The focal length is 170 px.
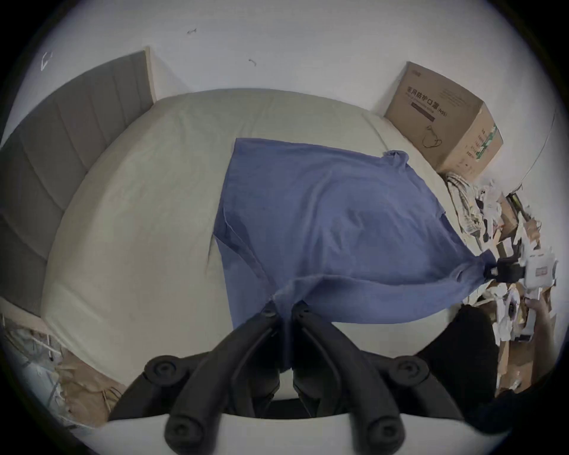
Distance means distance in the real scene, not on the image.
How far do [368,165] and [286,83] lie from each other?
0.75 meters

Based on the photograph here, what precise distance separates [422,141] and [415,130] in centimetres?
9.3

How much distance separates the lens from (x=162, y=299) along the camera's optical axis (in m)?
0.18

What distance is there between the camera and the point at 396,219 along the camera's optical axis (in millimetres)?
323

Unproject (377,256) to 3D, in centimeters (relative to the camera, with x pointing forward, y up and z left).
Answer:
(27.3, -5.0, -16.6)

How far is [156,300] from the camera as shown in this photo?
0.18 meters

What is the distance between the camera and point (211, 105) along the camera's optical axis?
529 mm

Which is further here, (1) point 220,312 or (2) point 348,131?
(2) point 348,131

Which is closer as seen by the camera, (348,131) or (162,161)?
(162,161)

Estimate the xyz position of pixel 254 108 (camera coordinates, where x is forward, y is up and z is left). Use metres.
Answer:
(0.531, 0.459, 0.114)

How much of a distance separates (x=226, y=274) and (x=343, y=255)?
182 millimetres

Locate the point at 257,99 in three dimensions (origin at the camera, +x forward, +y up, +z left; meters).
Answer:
(0.595, 0.565, 0.117)

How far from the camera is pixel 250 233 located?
25.7cm

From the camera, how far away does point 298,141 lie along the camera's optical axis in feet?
1.41

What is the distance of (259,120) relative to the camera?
1.547 feet

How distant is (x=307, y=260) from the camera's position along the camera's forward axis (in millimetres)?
248

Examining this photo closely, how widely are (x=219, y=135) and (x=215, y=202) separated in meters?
0.25

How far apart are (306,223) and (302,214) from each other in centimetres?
2.0

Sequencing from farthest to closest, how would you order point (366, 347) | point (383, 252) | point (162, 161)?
point (162, 161), point (383, 252), point (366, 347)

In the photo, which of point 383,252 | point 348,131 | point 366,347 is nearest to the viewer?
point 366,347

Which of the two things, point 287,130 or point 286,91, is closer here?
point 287,130

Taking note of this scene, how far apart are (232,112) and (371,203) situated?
54.4 cm

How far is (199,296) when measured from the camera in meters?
0.20
